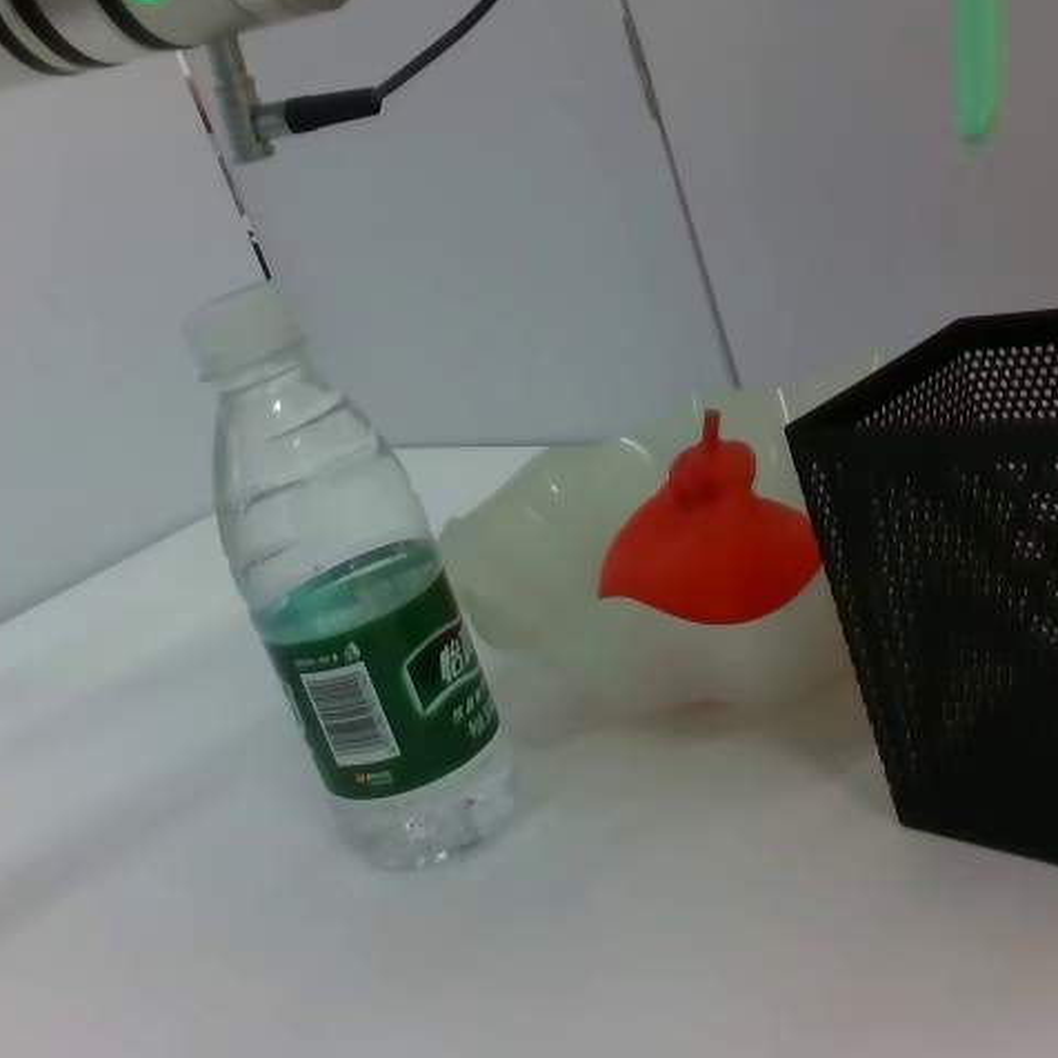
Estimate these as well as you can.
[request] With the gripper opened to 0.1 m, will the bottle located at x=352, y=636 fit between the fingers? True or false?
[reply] true
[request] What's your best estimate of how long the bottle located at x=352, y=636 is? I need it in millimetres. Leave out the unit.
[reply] 178
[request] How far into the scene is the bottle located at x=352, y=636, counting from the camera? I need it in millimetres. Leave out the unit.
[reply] 384
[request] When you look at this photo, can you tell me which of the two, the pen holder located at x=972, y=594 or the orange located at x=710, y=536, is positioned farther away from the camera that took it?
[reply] orange
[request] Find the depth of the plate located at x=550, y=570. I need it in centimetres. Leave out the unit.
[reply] 52.2
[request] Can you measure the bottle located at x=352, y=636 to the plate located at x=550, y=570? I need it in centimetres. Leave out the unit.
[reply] 15.8
